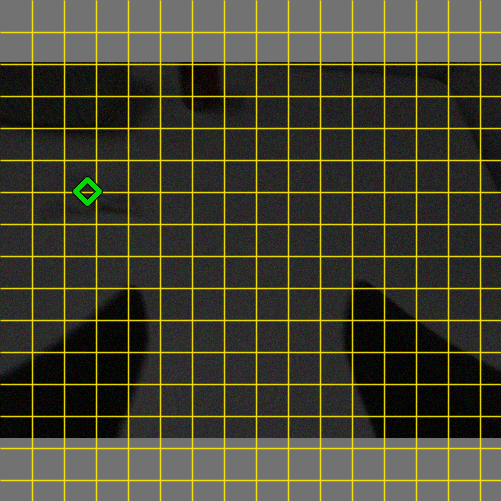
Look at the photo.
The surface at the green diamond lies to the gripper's left.
